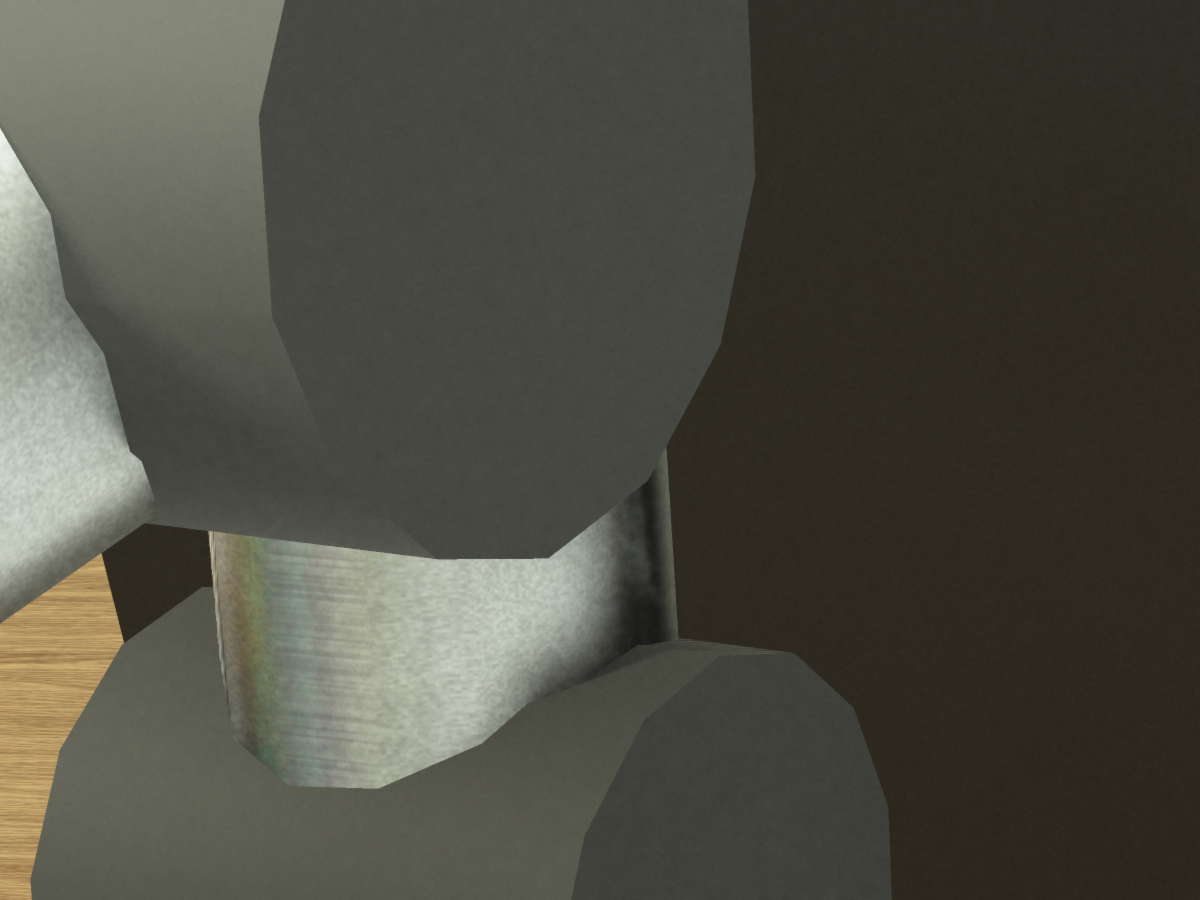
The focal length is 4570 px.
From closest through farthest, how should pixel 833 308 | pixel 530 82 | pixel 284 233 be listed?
pixel 284 233 → pixel 530 82 → pixel 833 308

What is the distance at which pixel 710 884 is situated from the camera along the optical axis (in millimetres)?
806

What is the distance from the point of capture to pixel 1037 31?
128.2 centimetres

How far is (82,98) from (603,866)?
0.822ft

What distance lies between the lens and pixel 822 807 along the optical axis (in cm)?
83.5

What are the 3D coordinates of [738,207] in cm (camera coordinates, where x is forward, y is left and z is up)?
(63.6, -1.9, 3.4)

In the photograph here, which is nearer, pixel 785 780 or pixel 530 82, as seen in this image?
pixel 530 82

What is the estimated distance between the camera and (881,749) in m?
1.410

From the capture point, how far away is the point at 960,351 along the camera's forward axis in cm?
133.7

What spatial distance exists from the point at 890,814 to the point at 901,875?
0.072ft

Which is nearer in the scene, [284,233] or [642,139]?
[284,233]

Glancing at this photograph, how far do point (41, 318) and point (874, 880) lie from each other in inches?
12.64

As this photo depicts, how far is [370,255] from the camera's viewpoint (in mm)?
569

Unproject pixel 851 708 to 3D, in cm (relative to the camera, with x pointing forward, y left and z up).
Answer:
(84.0, -4.6, -4.8)

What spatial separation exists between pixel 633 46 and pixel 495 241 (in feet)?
0.128

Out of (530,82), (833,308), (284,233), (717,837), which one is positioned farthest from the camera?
(833,308)

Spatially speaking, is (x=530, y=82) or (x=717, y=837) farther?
(x=717, y=837)

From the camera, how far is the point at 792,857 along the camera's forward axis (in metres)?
0.828

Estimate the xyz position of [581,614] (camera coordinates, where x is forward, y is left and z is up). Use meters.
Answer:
(0.800, 0.003, -0.029)

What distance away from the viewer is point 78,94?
0.566 m

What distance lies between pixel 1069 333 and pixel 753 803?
52.6 centimetres

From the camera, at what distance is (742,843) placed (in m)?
0.814

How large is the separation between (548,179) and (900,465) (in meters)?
0.771
